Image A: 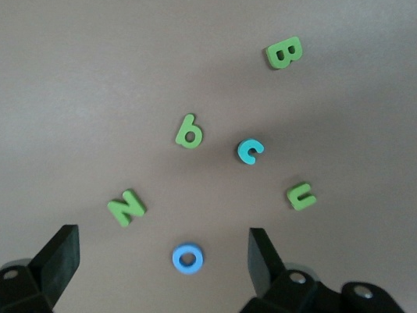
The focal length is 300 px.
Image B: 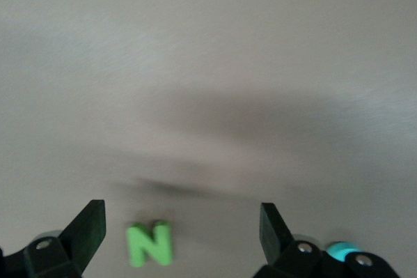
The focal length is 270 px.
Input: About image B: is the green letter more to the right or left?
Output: left
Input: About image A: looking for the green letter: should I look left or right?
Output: left
